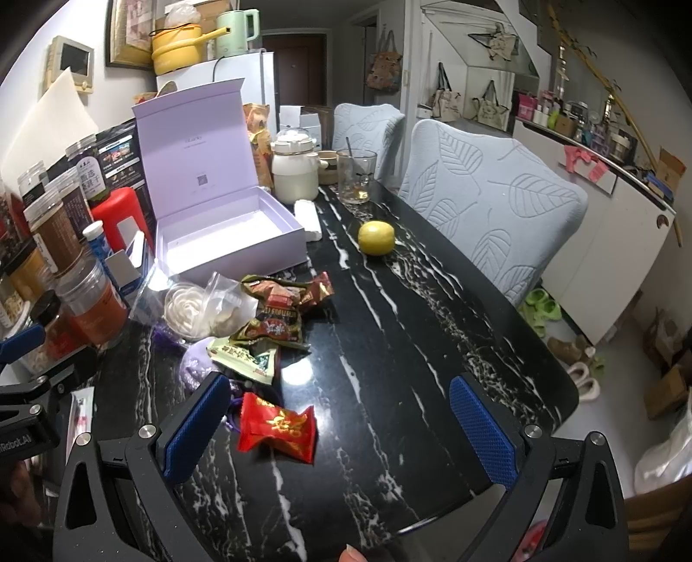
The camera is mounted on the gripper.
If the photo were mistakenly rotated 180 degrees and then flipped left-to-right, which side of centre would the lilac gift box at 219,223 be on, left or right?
left
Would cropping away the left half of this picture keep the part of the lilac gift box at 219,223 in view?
no
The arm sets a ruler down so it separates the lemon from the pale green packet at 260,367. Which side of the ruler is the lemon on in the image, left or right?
right
